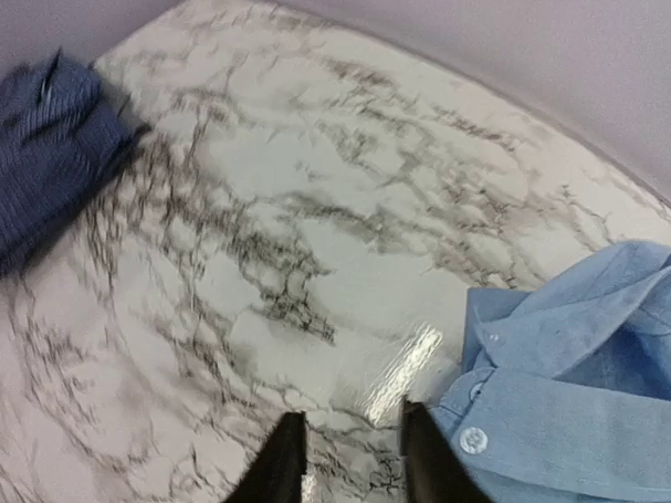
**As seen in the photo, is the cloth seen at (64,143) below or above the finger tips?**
above

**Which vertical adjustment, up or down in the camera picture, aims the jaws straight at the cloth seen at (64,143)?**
up

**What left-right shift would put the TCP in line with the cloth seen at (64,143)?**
left by 28.8 cm

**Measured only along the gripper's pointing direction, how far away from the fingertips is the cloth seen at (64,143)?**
approx. 26.2 cm

